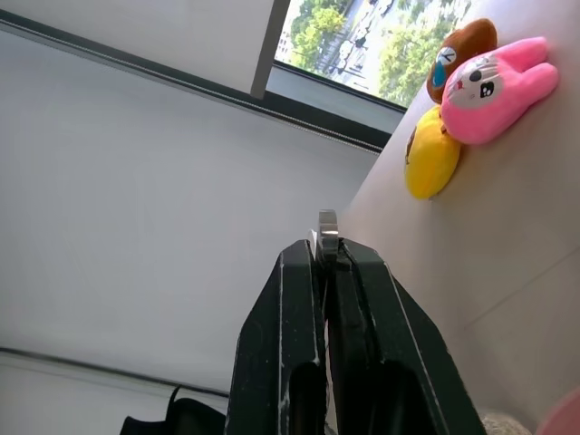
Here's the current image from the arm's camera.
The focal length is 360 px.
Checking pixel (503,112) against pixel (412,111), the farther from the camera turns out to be pixel (412,111).
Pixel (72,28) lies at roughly 31.2 inches from the camera.
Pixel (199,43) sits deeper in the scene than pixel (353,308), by 28.1 inches.
